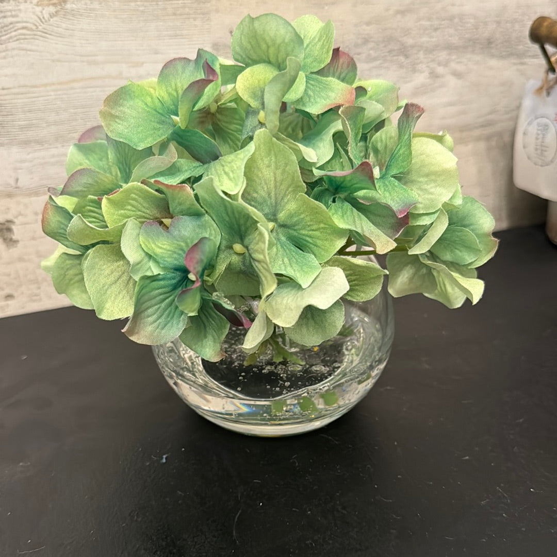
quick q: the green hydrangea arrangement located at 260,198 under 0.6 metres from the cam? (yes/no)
Yes.

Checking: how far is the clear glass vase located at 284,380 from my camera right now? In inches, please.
Maybe 17.7 inches.

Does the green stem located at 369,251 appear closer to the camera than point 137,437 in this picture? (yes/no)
Yes.

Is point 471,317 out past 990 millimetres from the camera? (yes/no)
No.

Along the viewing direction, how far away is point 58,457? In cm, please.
It's roughly 48.6 centimetres from the lens.

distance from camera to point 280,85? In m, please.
I'd estimate 0.361 metres.

